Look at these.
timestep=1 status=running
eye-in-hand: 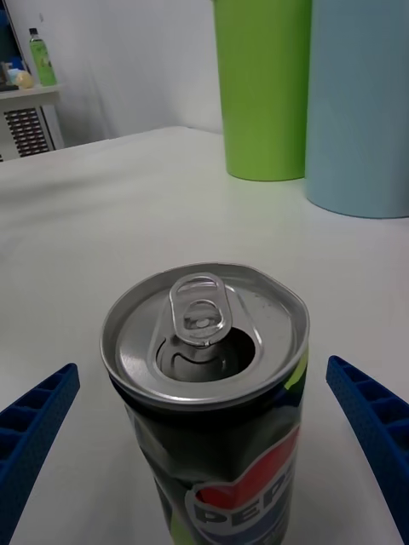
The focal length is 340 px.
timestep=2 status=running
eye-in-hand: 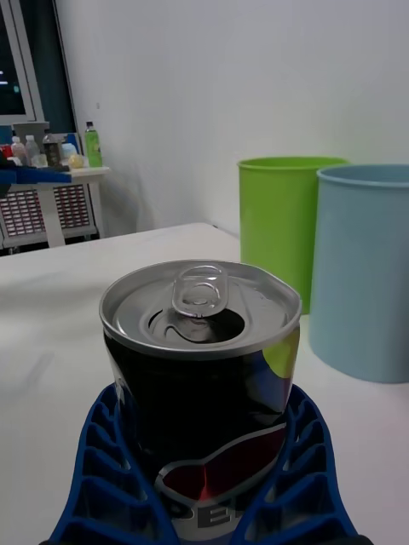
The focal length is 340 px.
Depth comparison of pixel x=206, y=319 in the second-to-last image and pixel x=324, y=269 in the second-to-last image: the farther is pixel x=324, y=269 in the second-to-last image.
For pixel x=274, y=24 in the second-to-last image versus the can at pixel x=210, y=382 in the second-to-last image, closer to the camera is the can at pixel x=210, y=382 in the second-to-last image.
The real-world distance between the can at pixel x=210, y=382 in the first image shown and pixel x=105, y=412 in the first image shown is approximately 13.3 centimetres.
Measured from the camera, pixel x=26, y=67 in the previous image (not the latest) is 276.6 centimetres away.
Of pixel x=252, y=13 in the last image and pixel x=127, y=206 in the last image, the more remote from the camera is pixel x=127, y=206 in the last image.
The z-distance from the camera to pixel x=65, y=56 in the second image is 293.8 centimetres.
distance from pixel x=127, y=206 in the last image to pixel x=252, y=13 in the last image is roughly 145.7 centimetres
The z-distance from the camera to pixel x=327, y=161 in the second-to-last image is 34.9 centimetres.
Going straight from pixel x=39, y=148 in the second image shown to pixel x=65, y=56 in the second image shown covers 188.8 centimetres.
